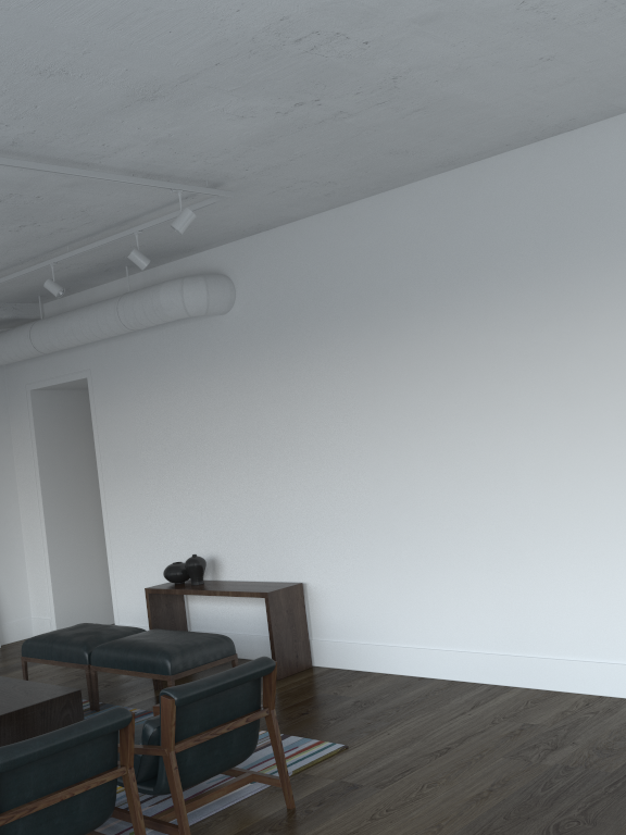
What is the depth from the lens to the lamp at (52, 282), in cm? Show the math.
Edge pixels: (50, 265), (63, 295)
Actual span across the line of sight ≈ 23.6 cm
Span in the image = √((63 − 50)² + (295 − 265)²) = 33 px
Focal length ≈ 960 px
Distance = focal length × actual span ÷ span in the image = 960 × 23.6 ÷ 33 = 686.5 cm
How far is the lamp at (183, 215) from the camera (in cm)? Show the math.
Edge pixels: (181, 192), (173, 228)
Actual span across the line of sight ≈ 21.2 cm
Span in the image = √((181 − 173)² + (228 − 192)²) = 37 px
Distance = focal length × actual span ÷ span in the image = 960 × 21.2 ÷ 37 = 550.1 cm
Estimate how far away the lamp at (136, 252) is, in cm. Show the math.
Edge pixels: (134, 233), (148, 266)
Actual span across the line of sight ≈ 23.7 cm
Span in the image = √((148 − 134)² + (266 − 233)²) = 36 px
Distance = focal length × actual span ÷ span in the image = 960 × 23.7 ÷ 36 = 632.0 cm
